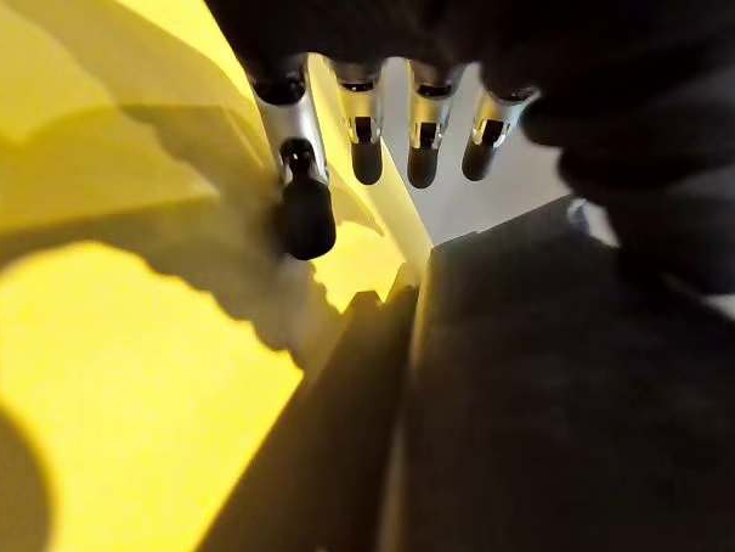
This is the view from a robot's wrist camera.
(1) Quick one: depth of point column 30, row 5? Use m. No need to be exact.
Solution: 0.07 m
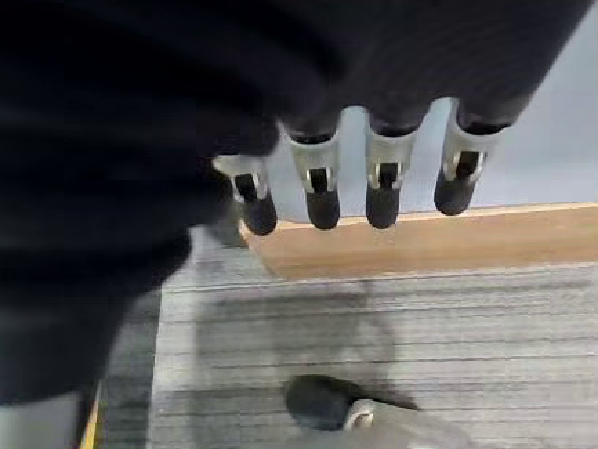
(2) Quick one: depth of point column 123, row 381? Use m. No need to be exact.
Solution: 0.59 m
